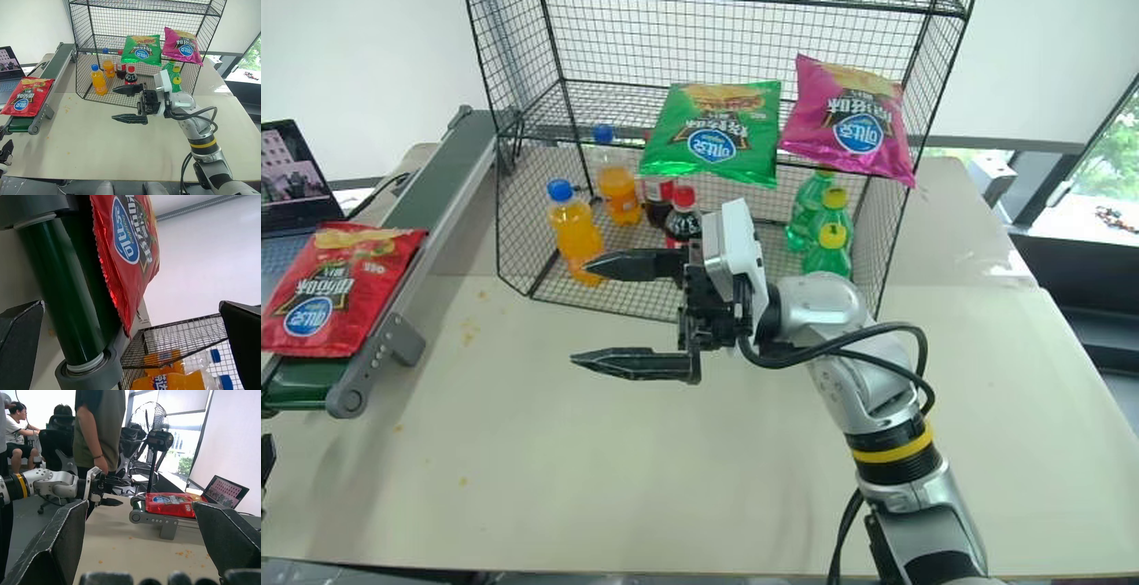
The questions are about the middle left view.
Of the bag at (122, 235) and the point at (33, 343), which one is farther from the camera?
bag at (122, 235)
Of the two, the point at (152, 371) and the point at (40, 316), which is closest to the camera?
point at (40, 316)
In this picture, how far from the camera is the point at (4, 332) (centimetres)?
7.1
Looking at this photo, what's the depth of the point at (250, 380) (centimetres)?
8.8
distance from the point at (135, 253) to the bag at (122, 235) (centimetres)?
2.6
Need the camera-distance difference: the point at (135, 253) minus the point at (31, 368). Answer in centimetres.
11.7
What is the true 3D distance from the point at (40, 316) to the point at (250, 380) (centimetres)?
7.9
